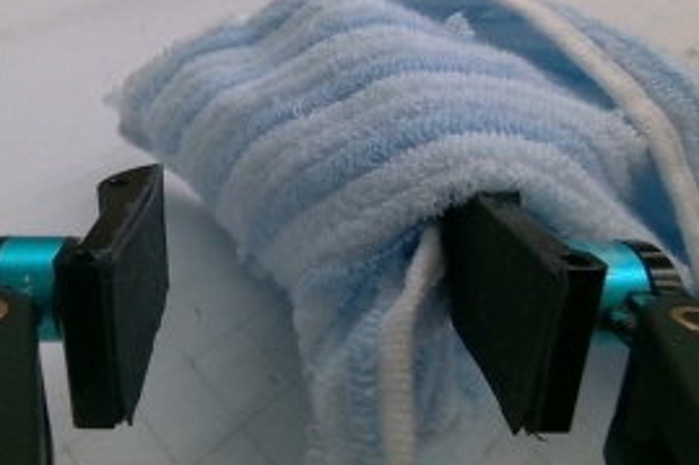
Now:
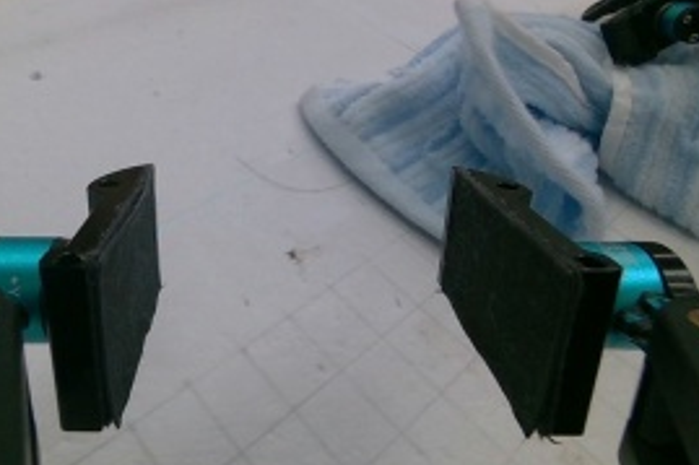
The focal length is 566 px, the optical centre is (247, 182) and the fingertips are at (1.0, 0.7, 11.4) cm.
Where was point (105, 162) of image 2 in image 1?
[56, 164]
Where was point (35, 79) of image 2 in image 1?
out of view
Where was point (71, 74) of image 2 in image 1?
[26, 71]
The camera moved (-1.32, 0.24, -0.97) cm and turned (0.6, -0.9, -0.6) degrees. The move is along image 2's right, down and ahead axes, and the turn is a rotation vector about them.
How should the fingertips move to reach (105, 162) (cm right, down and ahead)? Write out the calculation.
In image 1: (56, 164)
Lens distortion: small
Corrected for the turn = (56, 164) rotated by (-0.6, 0.9, 0.6) degrees = (66, 168)
Disparity in x = 66 - 105 = -39 px
Pixels from centre = 66 - 247 = -181 px
Depth = (focal length * move right - pixels from centre * move ahead) / disparity = (566 * (-1.32) - (-181) * (-0.97)) / (-39) = (-747.12 - 175.57) / (-39) = -922.69 / (-39) = 23.7 cm
Right of the camera = (x - centre x) * depth / focal length = (105 - 247) * 23.7 / 566 = -5.9 cm
Down from the camera = (y - centre y) * depth / focal length = (162 - 182) * 23.7 / 566 = -0.8 cm
From the fingertips = (right, down, depth) - fingertips = (-5.9, -0.8, 23.7) - (1.0, 0.7, 11.4) = (-6.9, -1.5, 12.3) cm
Is that point where the fingertips would close? no
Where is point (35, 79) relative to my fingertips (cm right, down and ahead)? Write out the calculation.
In image 1: out of view, so can't triangulate
Depth by eye ≈ 27.0 cm
Right of the camera = (x - centre x) * depth / focal length = (35 - 247) * 27.0 / 566 = -10.1 cm
Down from the camera = (y - centre y) * depth / focal length = (79 - 182) * 27.0 / 566 = -4.9 cm
From the fingertips = (right, down, depth) - fingertips = (-10.1, -4.9, 27.0) - (1.0, 0.7, 11.4) = (-11.1, -5.6, 15.6) cm
Is that point where the fingertips would close? no
